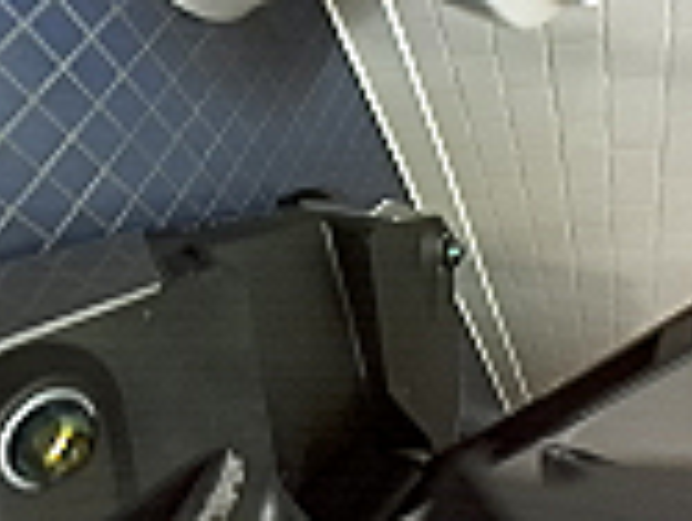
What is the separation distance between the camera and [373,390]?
583mm

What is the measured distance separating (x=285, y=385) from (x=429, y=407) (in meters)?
0.232

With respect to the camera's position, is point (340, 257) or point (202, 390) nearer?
point (202, 390)

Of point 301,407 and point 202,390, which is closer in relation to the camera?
point 202,390

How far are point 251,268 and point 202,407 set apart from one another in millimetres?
152

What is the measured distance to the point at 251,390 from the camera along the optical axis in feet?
1.271

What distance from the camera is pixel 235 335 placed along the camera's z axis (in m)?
0.376

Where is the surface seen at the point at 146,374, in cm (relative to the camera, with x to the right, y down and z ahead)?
(-13.0, 7.4, 31.1)

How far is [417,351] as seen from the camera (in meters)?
0.615

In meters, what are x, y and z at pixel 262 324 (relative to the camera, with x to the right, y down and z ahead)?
(-0.080, 0.061, 0.466)

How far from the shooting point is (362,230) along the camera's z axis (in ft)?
1.802

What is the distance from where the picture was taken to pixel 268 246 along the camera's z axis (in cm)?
48.4

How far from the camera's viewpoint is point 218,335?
1.187ft

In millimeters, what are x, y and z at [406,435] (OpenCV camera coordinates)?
(68, 199, 569)

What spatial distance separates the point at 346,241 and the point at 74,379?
341 millimetres

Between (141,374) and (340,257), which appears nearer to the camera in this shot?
(141,374)

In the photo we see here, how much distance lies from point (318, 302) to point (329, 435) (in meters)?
0.145

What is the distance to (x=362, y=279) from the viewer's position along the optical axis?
22.11 inches

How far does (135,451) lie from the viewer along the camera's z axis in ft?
0.995

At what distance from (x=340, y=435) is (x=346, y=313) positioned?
13.6 cm

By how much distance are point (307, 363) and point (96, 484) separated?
256 mm
